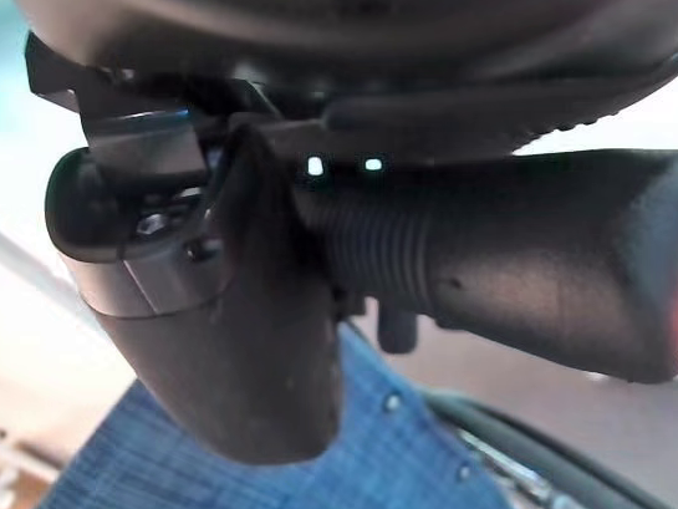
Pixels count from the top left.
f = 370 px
Taking depth into account, pixel (85, 505) and pixel (485, 305) are 16.5 centimeters apart.
Pixel (85, 505) is at a depth of 13.7 centimeters.
In camera coordinates, pixel (485, 305) has a depth of 6.5 centimeters.
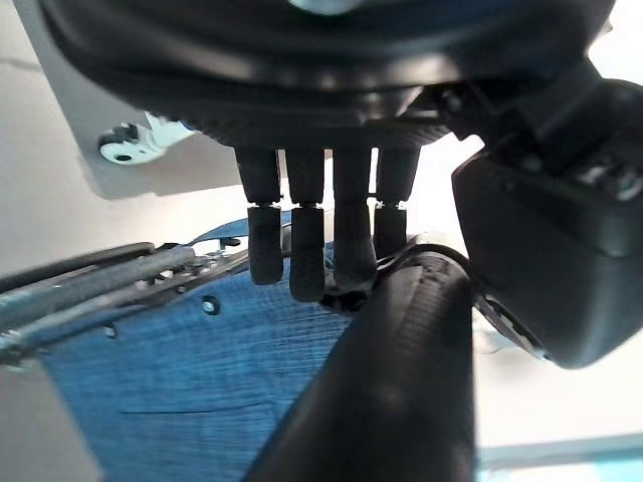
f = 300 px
Taking depth into account, pixel (447, 279) and pixel (260, 212) are 8.6 centimeters apart.
Pixel (260, 212) is at a depth of 13.7 centimeters.
In camera coordinates, pixel (454, 115) has a depth of 6.4 centimeters.
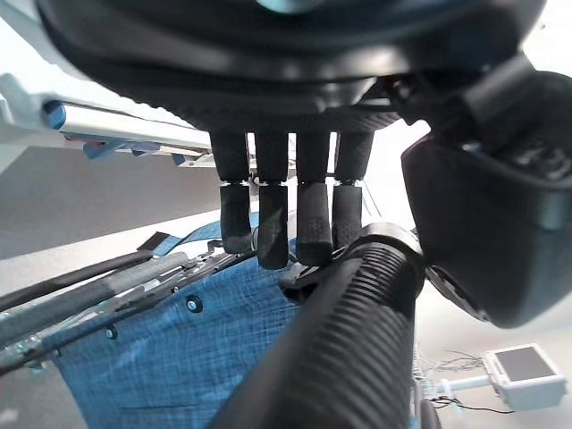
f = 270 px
Taking depth into account, pixel (155, 330) and pixel (550, 304) are 28.2 centimeters apart.
Pixel (416, 160) is at a depth of 6.4 centimeters.
In camera coordinates, pixel (178, 275) has a depth of 29.2 centimeters.
